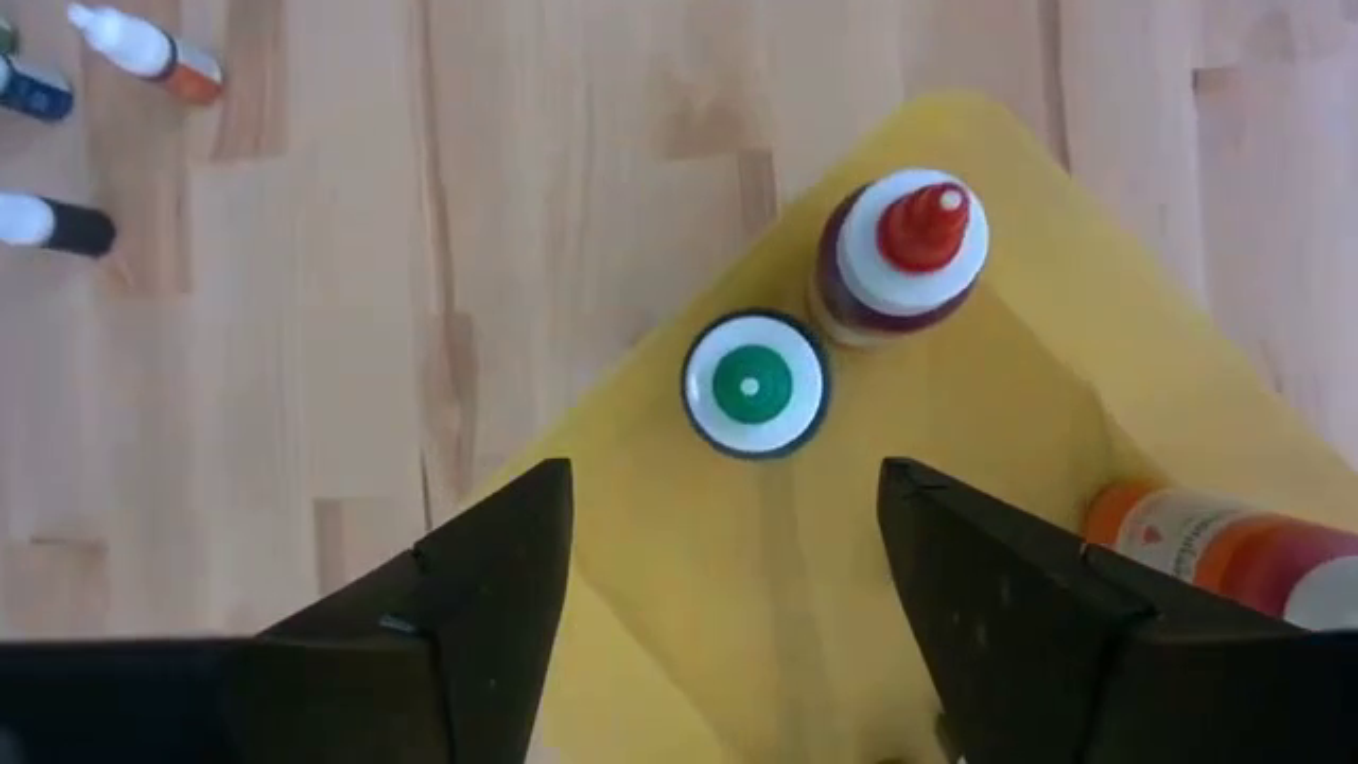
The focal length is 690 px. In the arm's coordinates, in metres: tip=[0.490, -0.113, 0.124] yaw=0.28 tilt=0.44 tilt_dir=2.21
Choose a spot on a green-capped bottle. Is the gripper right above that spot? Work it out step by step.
Green-capped bottle: at (754, 387)
Going straight down, the gripper lands at: (753, 477)
Error right in the picture ≈ 0.000 m
Error up in the picture ≈ 0.019 m
Picture right, in the arm's axes = (cos(yaw), sin(yaw)) = (cos(0.28), sin(0.28)) = (0.961, 0.276)
Picture up, in the arm's axes = (-sin(yaw), cos(yaw)) = (-0.276, 0.961)
Move = error right * picture right + error up * picture up = 0.000 * (0.961, 0.276) + 0.019 * (-0.276, 0.961) = (-0.005, 0.018) m
New position = tip + move = (0.490, -0.113) + (-0.005, 0.018) = (0.485, -0.095) m
Length of the move = sqrt((-0.005)^2 + 0.018^2) = 0.019 m
Lined up (within 0.02 m)? 0.019 < 0.02, so yes
